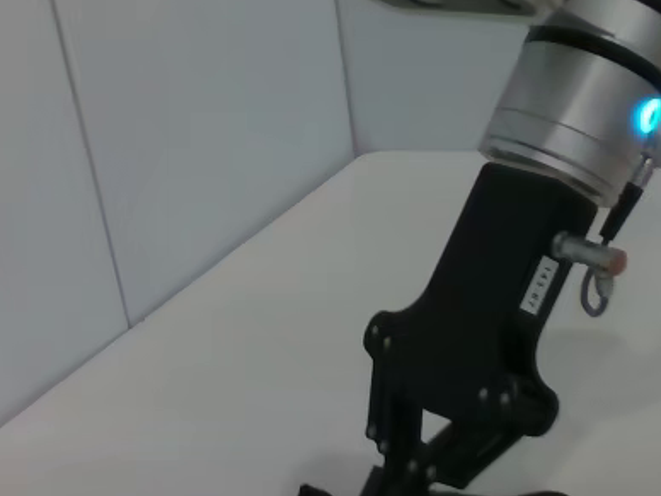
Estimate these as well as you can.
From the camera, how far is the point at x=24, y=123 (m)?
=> 0.595 meters
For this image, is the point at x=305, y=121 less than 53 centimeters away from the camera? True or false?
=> False
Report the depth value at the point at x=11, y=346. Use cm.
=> 59.5 centimeters
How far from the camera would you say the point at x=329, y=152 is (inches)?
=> 37.5 inches
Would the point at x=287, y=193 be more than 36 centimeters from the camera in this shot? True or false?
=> True
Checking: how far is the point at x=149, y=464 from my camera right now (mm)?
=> 532 millimeters
